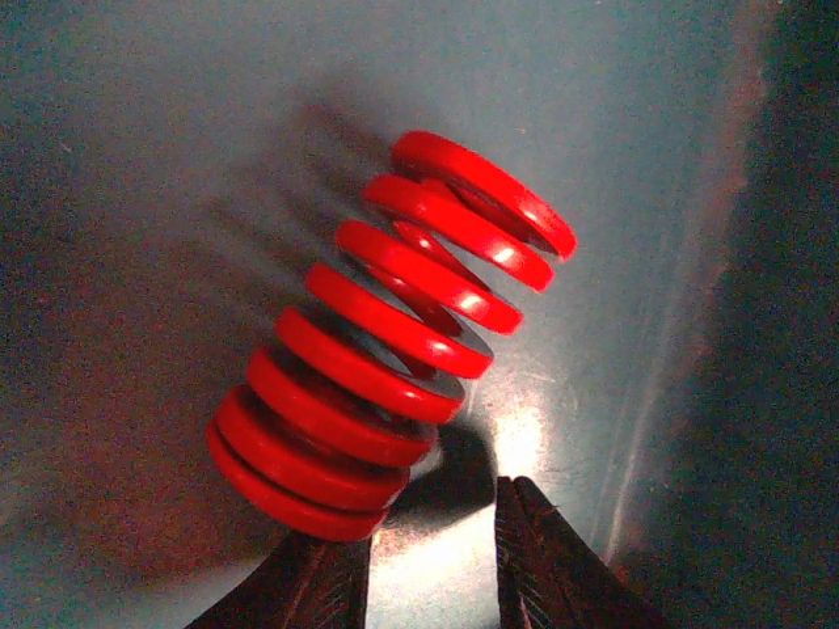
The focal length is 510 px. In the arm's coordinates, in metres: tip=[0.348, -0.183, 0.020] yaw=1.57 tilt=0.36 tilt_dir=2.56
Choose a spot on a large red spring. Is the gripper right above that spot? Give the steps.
Large red spring: pixel (319, 439)
Where the gripper would land: (430, 495)
Offset right in the picture ≈ -0.019 m
Offset up in the picture ≈ 0.023 m
Picture right, in the arm's axes = (cos(yaw), sin(yaw)) = (cos(1.57), sin(1.57)) = (0.001, 1.000)
Picture up, in the arm's axes = (-sin(yaw), cos(yaw)) = (-1.000, 0.001)
Move = offset right · picture right + offset up · picture up = -0.019 · (0.001, 1.000) + 0.023 · (-1.000, 0.001) = (-0.023, -0.019) m
Target = tip + move = (0.348, -0.183) + (-0.023, -0.019) = (0.325, -0.202) m
Length of the move = √((-0.023)² + (-0.019)²) = 0.030 m
Lined up (within 0.02 m)? 0.030 ≥ 0.02, so no
